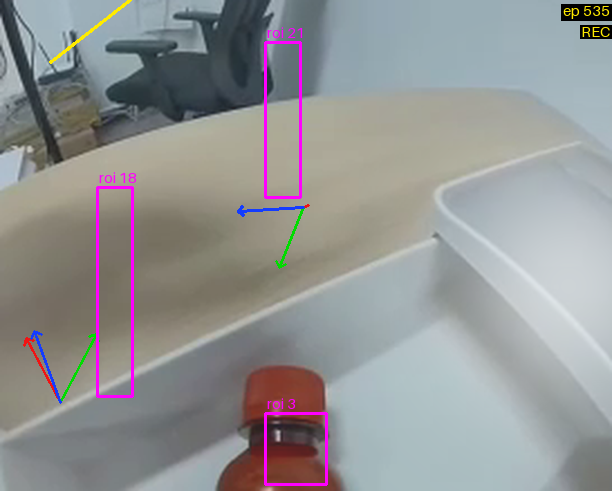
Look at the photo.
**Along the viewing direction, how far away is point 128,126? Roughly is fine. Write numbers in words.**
One hundred eighty-five centimetres

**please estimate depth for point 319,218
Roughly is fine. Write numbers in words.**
Twenty-six centimetres

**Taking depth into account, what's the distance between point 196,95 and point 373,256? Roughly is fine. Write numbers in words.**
One hundred twenty-two centimetres

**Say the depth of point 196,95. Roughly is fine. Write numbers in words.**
One hundred twenty-three centimetres

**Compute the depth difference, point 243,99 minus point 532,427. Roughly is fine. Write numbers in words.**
One hundred ten centimetres

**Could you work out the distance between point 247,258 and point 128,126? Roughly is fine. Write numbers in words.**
Two hundred two centimetres

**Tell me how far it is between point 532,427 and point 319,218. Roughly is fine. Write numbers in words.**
Nineteen centimetres

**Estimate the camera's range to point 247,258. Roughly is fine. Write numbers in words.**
Twenty-two centimetres

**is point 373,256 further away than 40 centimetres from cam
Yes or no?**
No

